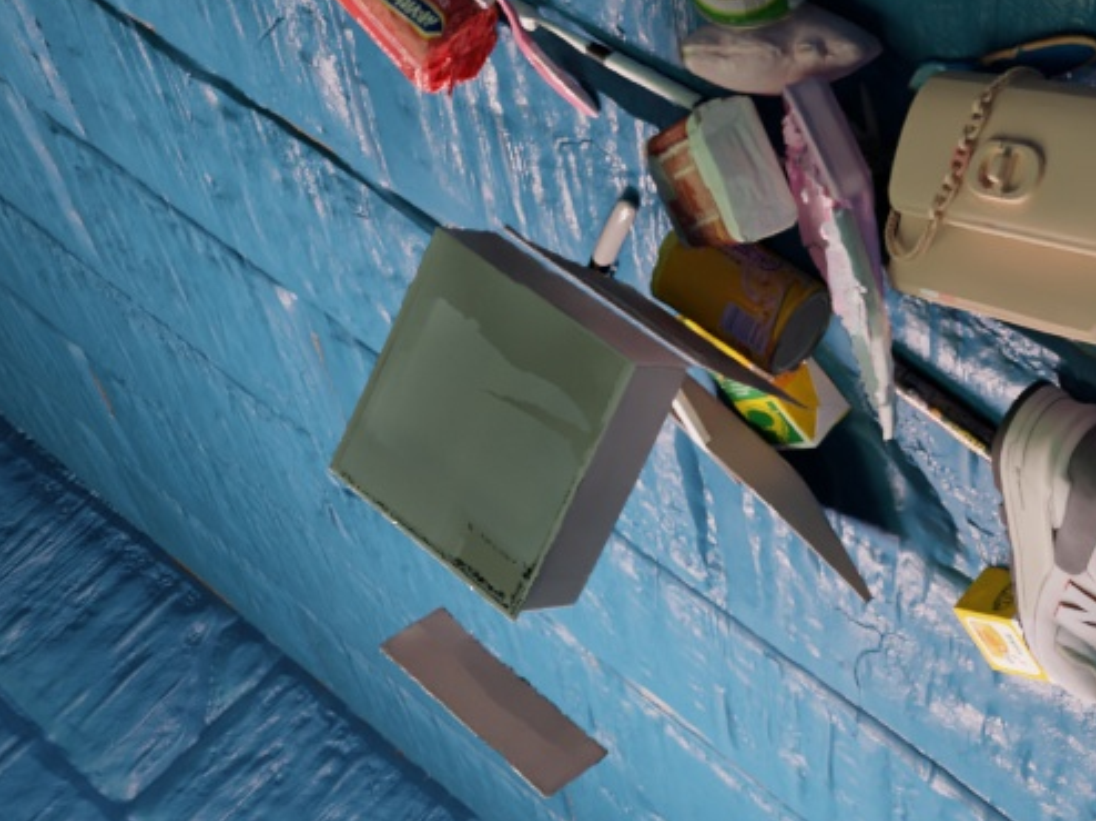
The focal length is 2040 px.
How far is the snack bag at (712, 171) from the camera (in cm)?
116.2
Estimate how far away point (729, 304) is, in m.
1.256
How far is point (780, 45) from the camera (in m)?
1.046
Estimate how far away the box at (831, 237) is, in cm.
109.5
